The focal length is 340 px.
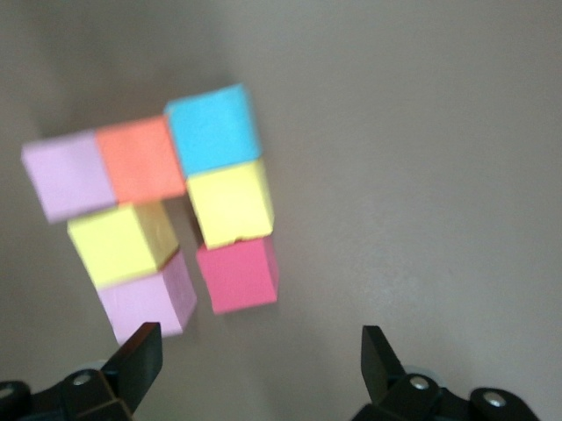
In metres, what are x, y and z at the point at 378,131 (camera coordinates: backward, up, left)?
(-0.324, 0.079, -0.090)

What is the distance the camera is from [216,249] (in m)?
0.29

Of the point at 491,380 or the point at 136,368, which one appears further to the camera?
the point at 491,380

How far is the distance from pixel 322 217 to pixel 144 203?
6.69 inches

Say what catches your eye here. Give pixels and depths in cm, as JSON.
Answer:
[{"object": "pink block", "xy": [147, 301], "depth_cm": 30.4}, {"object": "red block", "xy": [240, 274], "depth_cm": 29.8}]

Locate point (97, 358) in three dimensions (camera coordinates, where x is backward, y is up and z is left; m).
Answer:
(-0.383, -0.164, 0.211)

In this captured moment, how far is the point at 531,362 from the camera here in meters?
0.39

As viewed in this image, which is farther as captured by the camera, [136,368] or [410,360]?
[410,360]

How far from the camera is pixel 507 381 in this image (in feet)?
1.29

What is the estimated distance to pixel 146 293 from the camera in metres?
0.30

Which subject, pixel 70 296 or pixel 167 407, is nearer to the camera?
pixel 70 296

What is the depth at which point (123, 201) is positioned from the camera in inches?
11.10

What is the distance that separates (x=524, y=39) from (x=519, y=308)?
0.895ft

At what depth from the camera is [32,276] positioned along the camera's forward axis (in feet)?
1.18

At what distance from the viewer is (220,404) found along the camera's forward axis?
400 mm

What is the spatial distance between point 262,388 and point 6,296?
0.30 m

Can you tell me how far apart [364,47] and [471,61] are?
10.0cm

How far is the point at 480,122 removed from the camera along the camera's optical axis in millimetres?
322
